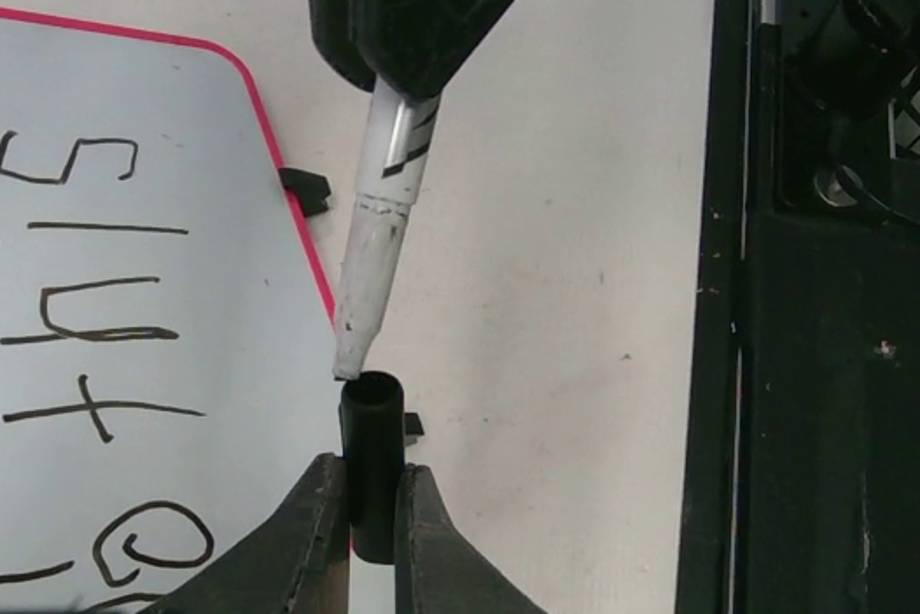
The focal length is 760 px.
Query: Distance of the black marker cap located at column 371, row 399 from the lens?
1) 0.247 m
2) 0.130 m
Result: 2) 0.130 m
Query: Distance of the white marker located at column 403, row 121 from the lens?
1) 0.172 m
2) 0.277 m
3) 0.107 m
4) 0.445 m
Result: 3) 0.107 m
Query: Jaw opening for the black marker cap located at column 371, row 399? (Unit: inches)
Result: 0.4 in
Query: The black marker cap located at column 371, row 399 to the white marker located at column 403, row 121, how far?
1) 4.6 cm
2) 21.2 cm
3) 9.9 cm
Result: 1) 4.6 cm
